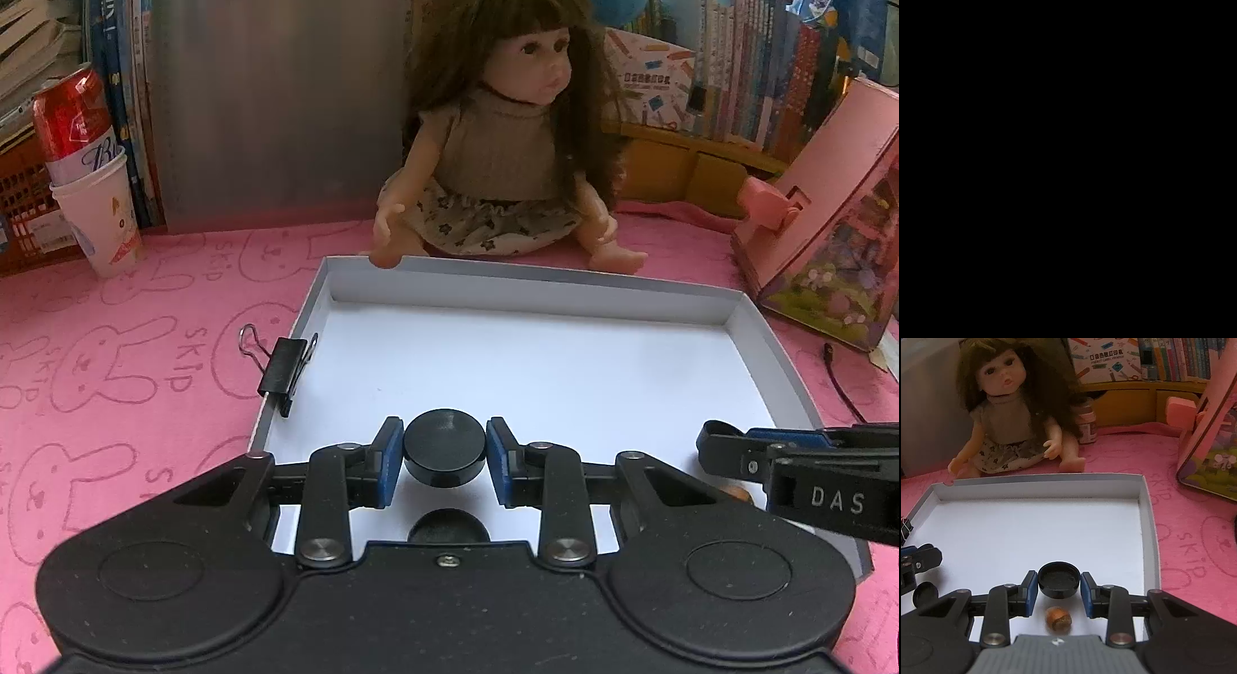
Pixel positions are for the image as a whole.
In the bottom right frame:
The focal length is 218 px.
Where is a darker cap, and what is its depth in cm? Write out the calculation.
Pixel: (1059, 580)
Opposite edges: (1059, 561), (1059, 598)
Size in pixels = 598 - 561 = 37 px
Physical size ≈ 2.8 cm
Depth = focal length × physical size / size in pixels = 218 × 2.8 / 37 = 16.5 cm
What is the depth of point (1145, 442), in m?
0.324
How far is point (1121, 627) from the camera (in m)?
0.063
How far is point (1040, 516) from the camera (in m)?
0.249
